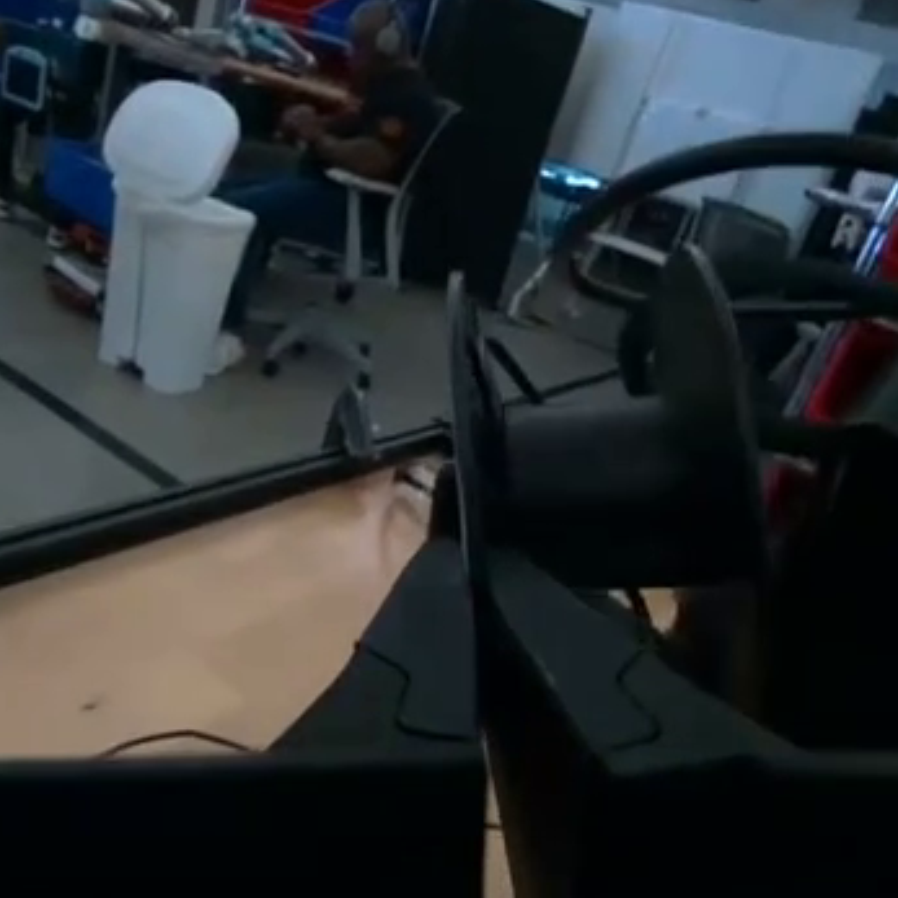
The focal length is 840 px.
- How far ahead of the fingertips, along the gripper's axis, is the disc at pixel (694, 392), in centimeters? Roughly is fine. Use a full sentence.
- Along where the gripper points, the separation between its tips and the disc at pixel (694, 392) is 3cm.
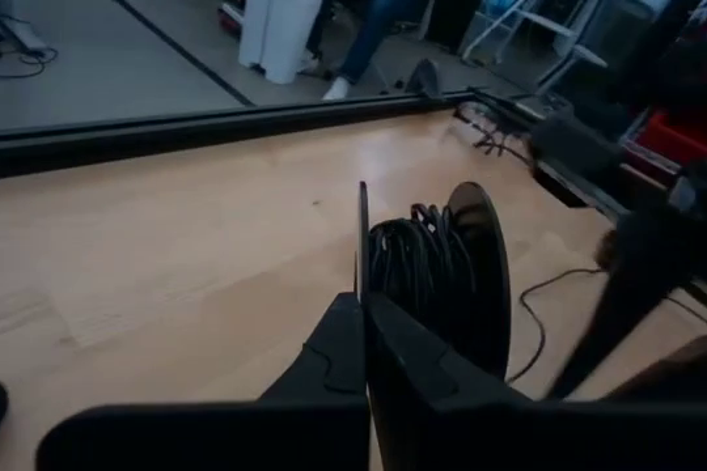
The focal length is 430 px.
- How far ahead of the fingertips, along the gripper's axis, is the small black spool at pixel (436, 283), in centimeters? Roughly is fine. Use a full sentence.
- Along where the gripper points, the separation between its tips and the small black spool at pixel (436, 283) is 2cm.
